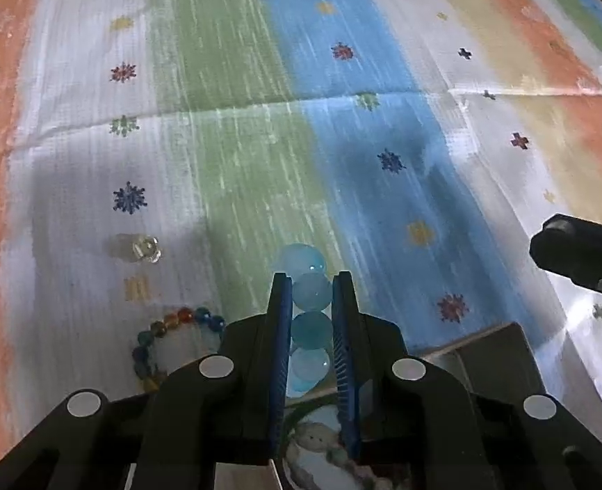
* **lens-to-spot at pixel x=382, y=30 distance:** 37.8 cm
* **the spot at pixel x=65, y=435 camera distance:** 6.3 cm
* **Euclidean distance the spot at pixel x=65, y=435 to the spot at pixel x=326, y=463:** 19.2 cm
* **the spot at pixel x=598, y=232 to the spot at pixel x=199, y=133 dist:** 25.7 cm
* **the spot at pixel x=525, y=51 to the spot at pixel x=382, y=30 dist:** 20.1 cm
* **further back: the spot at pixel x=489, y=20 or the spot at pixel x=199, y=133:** The spot at pixel x=489, y=20
